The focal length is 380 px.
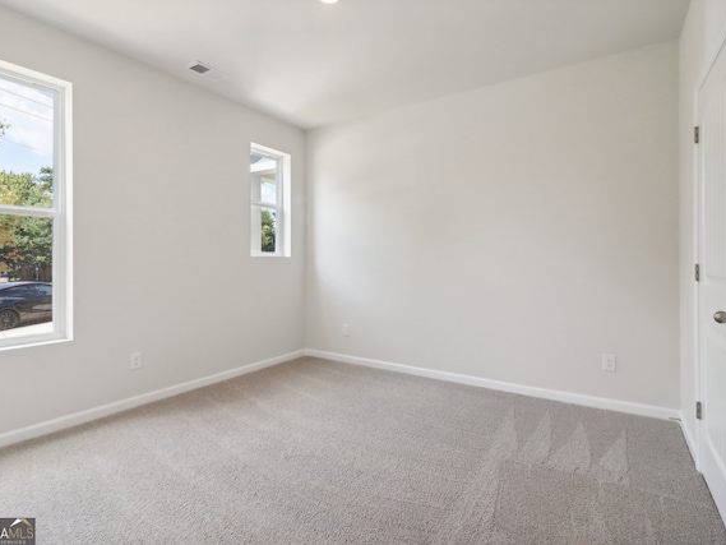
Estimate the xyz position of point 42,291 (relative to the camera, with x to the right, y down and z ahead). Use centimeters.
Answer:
(-217, 13, 259)

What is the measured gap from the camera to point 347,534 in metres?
1.59

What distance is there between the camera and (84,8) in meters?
2.33

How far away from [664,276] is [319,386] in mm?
2832

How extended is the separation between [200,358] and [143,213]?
52.7 inches

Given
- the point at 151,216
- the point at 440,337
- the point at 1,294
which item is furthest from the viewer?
the point at 440,337

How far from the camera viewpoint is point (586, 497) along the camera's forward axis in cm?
186

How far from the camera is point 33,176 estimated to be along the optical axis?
253cm

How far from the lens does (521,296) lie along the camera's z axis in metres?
3.27

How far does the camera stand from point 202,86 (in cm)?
337

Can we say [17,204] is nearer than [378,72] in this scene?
Yes

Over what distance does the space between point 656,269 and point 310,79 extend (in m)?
3.06

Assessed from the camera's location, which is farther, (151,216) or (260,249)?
(260,249)

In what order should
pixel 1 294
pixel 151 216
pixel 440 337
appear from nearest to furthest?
pixel 1 294, pixel 151 216, pixel 440 337

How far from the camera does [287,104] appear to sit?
3763mm

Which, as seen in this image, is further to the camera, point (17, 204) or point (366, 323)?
point (366, 323)

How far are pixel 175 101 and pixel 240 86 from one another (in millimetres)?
560

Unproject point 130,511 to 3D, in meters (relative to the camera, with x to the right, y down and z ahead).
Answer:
(-1.05, 1.08, 1.74)

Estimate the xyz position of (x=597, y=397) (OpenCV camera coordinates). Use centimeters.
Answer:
(182, 97, 297)

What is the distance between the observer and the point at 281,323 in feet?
14.1

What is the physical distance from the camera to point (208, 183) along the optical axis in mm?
3486

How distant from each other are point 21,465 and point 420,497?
7.15 feet

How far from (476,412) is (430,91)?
2781 millimetres
